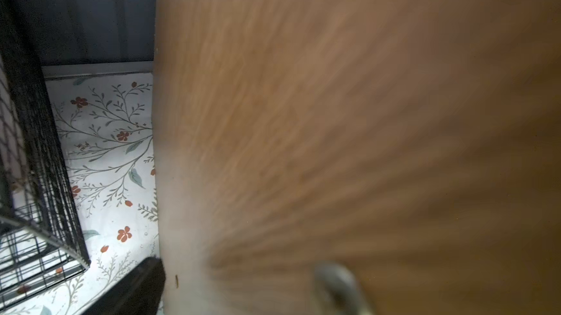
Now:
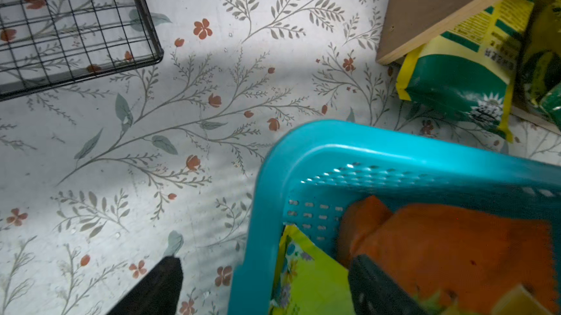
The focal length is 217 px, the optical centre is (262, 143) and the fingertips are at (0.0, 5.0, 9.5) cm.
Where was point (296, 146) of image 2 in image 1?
out of view
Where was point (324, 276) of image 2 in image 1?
out of view
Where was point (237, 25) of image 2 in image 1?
[151, 225]
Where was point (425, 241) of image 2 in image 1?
out of view
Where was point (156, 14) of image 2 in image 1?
[88, 231]
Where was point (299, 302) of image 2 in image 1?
out of view
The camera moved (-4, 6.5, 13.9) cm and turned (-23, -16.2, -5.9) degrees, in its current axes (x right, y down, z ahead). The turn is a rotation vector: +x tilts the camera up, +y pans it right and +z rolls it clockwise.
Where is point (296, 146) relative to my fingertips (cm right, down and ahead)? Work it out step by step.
Same point in image 1: out of view, so can't triangulate
Depth: about 9.0 cm
Right of the camera = (x - centre x) * depth / focal length = (296 - 262) * 9.0 / 217 = 1.4 cm
Down from the camera = (y - centre y) * depth / focal length = (146 - 143) * 9.0 / 217 = 0.1 cm
Offset = (right, down, depth) - fingertips = (1.4, 0.1, 9.0) - (0.0, 5.0, 9.5) = (1.4, -4.9, -0.5) cm
Between the fingers? no
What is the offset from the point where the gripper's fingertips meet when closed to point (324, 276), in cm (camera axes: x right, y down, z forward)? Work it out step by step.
Same point in image 1: out of view, so can't triangulate
Depth: about 14.3 cm
Right of the camera: about 4.1 cm
Down from the camera: about 8.2 cm
Offset = (right, down, depth) - fingertips = (4.1, 8.2, 14.3) - (0.0, 5.0, 9.5) = (4.1, 3.2, 4.8) cm
Between the fingers? no
